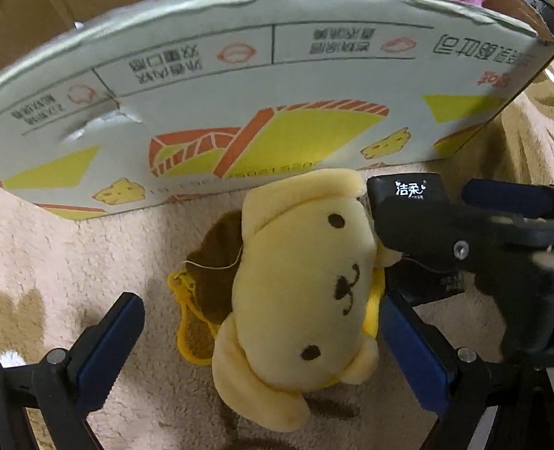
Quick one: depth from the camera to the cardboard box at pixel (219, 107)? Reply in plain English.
From the lens, the cardboard box at pixel (219, 107) is about 7.4 centimetres away.

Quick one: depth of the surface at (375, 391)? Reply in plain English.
From the lens, the surface at (375, 391) is about 12.0 centimetres away.

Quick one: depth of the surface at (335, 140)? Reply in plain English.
From the lens, the surface at (335, 140) is about 10.8 centimetres away.

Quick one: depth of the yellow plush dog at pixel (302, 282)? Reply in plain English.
From the lens, the yellow plush dog at pixel (302, 282) is about 9.2 centimetres away.

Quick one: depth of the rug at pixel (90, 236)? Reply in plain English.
From the lens, the rug at pixel (90, 236) is about 13.8 centimetres away.

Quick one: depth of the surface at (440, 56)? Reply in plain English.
From the lens, the surface at (440, 56) is about 6.2 centimetres away.

